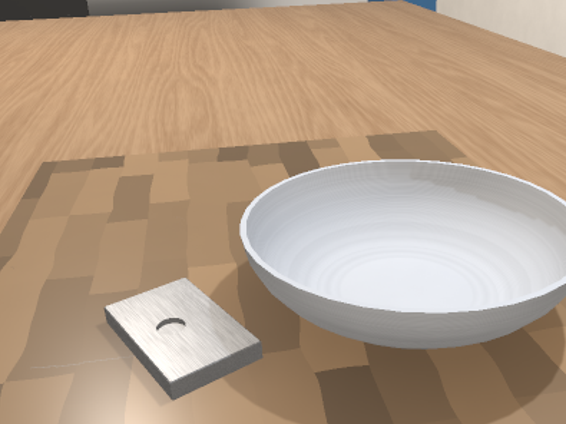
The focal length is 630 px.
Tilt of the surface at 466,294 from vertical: 89°
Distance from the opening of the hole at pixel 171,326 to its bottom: 0.3 centimetres
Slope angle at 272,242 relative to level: 51°
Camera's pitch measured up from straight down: 65°
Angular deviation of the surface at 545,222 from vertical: 26°
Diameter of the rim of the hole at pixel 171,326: 1.4 centimetres
